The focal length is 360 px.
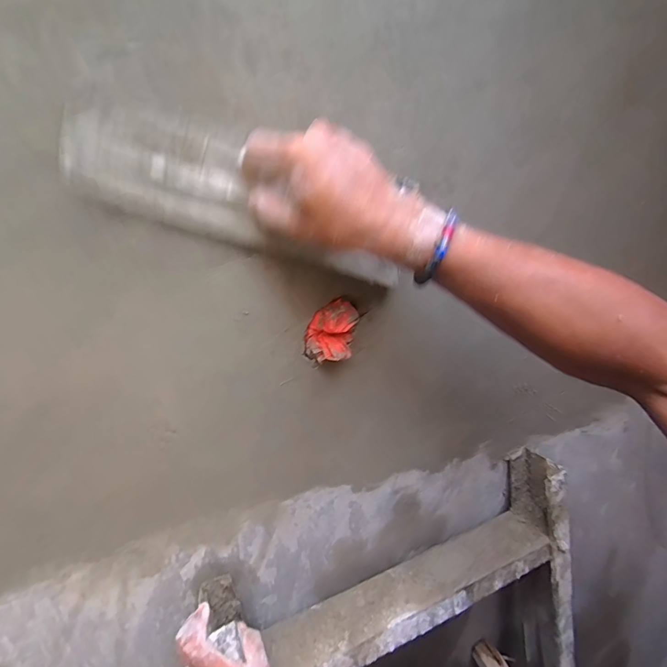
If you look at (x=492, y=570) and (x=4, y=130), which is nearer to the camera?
(x=4, y=130)

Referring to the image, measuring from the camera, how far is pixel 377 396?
45.7cm

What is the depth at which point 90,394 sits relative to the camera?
0.331 metres

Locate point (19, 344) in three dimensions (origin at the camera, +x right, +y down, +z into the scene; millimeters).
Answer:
(-261, 9, 301)

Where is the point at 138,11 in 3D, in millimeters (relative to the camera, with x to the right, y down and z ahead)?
(-140, -231, 260)

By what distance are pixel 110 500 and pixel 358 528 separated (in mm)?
320

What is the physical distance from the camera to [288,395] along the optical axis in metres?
0.403

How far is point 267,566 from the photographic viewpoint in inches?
18.68

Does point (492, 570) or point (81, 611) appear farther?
point (492, 570)

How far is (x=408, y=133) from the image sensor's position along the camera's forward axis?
14.04 inches

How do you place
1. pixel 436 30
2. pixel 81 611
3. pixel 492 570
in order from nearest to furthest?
pixel 436 30 < pixel 81 611 < pixel 492 570

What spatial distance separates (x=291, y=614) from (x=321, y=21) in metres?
0.687

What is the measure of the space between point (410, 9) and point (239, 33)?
16.3 cm

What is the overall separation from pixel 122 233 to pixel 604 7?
570 millimetres

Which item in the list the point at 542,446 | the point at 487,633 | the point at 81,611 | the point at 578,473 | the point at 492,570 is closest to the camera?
the point at 81,611

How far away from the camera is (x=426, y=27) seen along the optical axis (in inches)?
13.47

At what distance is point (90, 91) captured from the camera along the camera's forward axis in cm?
26.5

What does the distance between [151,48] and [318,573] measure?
61.3 cm

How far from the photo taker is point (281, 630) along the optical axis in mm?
478

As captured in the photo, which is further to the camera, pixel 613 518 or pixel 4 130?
pixel 613 518

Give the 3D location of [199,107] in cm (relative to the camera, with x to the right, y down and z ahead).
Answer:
(-10.8, -18.1, 29.1)

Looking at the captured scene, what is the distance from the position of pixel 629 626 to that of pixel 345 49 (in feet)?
5.587

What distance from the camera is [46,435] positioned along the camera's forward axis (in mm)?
332
